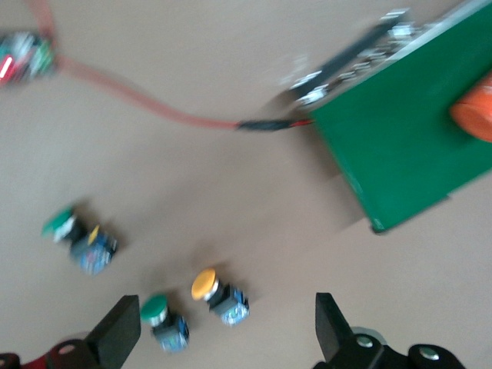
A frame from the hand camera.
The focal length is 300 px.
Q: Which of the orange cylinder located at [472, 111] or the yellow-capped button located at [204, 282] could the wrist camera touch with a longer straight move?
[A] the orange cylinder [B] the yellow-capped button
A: B
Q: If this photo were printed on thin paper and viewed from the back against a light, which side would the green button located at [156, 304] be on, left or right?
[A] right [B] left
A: A
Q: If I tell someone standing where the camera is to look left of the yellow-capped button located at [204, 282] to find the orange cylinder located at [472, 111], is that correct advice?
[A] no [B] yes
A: A
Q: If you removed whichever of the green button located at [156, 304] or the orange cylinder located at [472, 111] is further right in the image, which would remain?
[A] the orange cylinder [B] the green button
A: B
